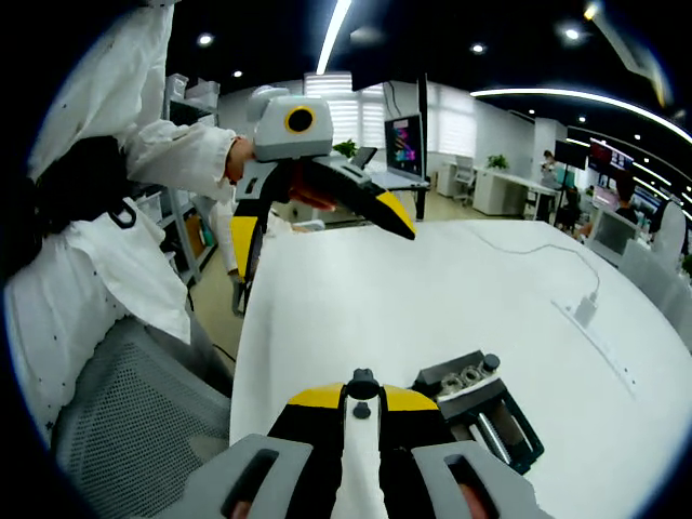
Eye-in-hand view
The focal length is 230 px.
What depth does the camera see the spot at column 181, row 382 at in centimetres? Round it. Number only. 17
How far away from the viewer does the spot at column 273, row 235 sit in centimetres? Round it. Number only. 85
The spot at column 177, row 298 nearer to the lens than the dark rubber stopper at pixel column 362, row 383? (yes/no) no
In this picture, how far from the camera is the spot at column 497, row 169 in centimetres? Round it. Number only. 324
